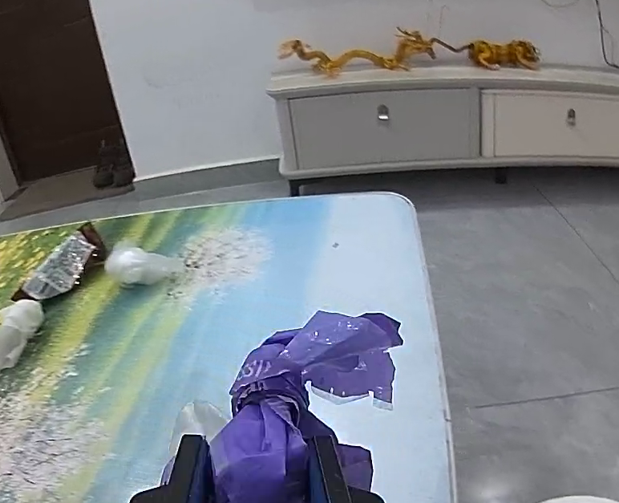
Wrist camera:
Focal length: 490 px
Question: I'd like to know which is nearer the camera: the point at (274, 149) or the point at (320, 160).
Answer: The point at (320, 160).

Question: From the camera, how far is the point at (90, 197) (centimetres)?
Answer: 206 centimeters.

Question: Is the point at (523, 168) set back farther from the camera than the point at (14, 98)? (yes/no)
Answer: No.

